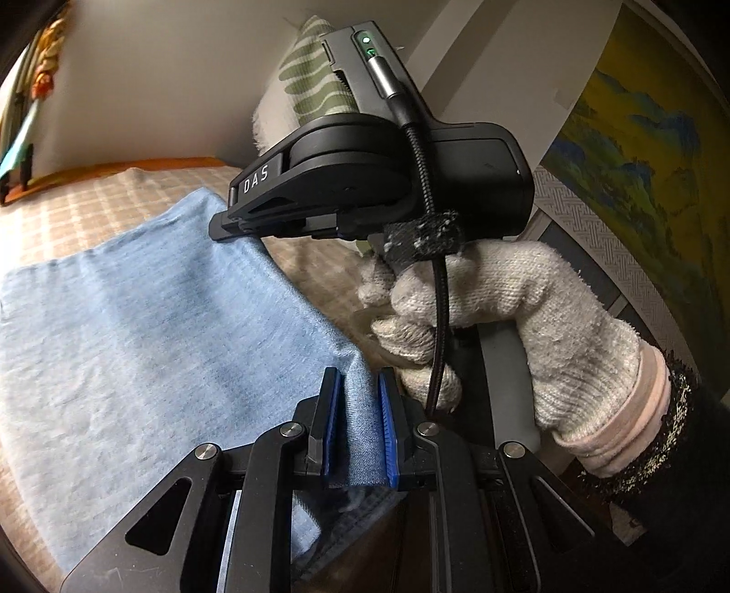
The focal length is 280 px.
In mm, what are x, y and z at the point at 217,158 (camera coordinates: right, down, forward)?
(-291, -295, 467)

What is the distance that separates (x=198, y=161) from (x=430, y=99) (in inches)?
33.93

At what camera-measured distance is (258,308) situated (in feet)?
0.471

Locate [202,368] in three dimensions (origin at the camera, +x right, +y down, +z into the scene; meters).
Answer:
(-0.079, 0.033, 0.123)

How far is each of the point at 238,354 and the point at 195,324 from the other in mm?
32

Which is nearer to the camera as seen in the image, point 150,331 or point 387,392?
point 387,392

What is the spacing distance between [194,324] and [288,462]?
0.355 feet

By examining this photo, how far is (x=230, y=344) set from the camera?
0.443 ft

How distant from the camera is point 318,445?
0.224 feet

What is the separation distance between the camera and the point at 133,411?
0.095 m

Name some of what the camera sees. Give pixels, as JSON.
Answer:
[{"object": "landscape painting", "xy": [639, 160]}, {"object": "white knit glove", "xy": [521, 285]}]

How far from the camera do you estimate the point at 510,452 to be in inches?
2.36

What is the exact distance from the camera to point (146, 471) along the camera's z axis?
0.264ft

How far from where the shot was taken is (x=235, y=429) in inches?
4.39

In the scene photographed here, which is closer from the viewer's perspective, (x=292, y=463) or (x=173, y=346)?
(x=292, y=463)

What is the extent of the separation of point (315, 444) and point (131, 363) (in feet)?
0.385

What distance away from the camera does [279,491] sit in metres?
0.050

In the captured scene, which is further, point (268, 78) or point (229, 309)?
point (268, 78)
